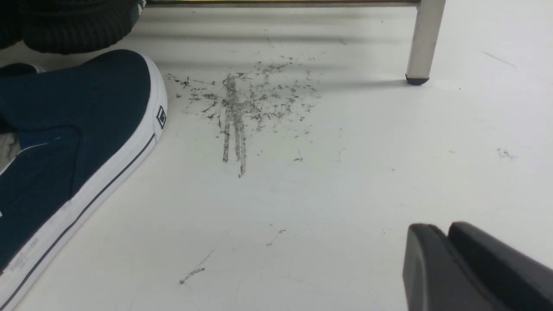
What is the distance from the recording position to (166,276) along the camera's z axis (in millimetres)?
244

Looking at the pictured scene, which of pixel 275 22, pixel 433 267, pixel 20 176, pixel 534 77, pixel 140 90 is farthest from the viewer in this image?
pixel 275 22

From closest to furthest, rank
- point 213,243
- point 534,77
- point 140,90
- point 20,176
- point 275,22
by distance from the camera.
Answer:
point 20,176 < point 213,243 < point 140,90 < point 534,77 < point 275,22

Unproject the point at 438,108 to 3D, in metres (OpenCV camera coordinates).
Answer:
(0.147, -0.046, 0.356)

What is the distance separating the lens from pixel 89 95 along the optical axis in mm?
281

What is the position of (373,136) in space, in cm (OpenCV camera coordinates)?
(8.2, -2.0, 33.2)

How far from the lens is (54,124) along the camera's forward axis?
0.250 metres

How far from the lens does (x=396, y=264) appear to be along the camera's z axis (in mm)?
243

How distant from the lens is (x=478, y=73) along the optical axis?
394mm

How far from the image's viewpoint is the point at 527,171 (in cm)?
29.6

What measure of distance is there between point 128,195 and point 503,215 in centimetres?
26.6

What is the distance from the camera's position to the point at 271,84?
0.396 m

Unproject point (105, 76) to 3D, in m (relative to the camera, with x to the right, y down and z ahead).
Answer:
(-0.132, -0.064, 0.303)

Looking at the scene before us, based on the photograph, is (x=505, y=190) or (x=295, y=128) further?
(x=295, y=128)

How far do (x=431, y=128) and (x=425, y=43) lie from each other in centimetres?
8.0

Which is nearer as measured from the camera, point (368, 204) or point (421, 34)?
point (368, 204)

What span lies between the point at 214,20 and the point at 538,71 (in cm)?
37.2

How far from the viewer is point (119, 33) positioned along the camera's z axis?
0.334 metres

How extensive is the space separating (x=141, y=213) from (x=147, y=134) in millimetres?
68

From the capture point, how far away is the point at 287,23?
0.491m

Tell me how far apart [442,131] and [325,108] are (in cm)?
10.2

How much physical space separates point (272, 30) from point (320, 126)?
0.191 meters

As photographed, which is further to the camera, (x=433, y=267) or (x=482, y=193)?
(x=482, y=193)
